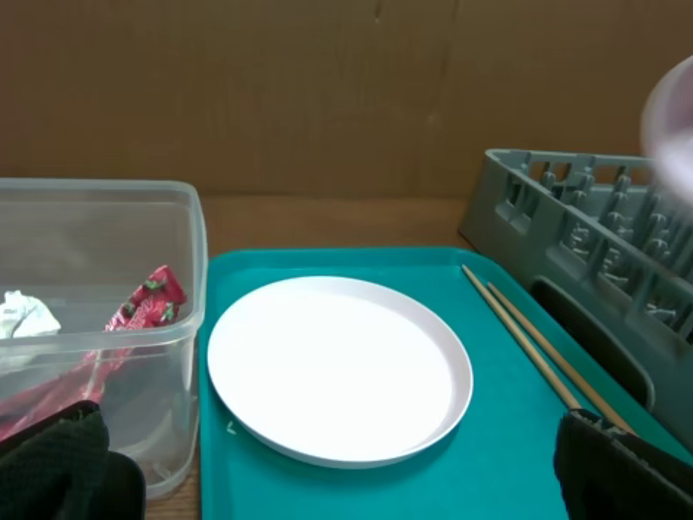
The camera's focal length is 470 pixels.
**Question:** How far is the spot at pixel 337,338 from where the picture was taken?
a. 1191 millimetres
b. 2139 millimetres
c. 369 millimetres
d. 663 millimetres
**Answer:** c

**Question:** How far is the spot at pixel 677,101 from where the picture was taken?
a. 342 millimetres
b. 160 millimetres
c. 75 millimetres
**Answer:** a

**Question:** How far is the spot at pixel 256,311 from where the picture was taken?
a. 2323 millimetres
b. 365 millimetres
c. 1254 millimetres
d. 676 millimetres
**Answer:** b

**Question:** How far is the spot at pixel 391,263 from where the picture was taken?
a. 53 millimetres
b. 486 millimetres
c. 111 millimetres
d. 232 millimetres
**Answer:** b

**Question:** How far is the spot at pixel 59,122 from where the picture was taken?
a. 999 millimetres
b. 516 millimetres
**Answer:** b

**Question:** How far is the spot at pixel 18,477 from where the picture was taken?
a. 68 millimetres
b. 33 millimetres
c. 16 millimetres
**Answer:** a

